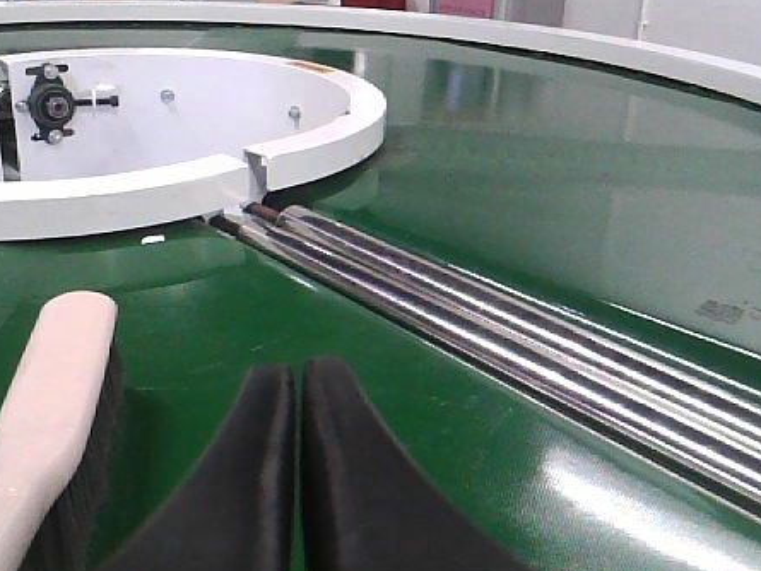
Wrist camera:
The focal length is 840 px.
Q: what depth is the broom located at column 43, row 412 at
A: roughly 0.329 m
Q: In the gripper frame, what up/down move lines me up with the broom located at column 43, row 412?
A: 0.120 m down
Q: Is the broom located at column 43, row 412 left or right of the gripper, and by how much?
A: 0.095 m to the left
